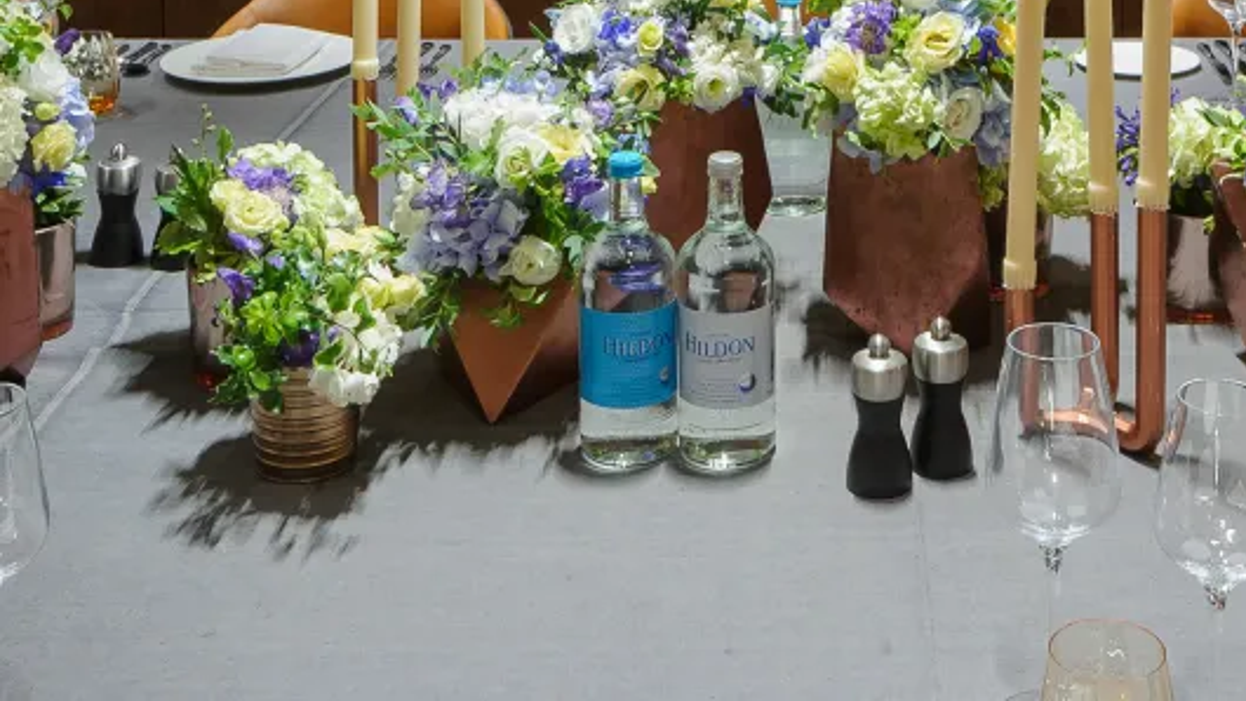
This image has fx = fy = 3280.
- Please work out how wide the clear glass bottle seen at (727,335) is. (in centimetres)
- Around 8 cm, I'd say.
- I need the length of the clear glass bottle seen at (727,335). (in centimetres)
- Approximately 28 cm.
- What does the white plate seen at (306,71) measure lengthwise? (in centimetres)
- Somewhere around 25 cm.
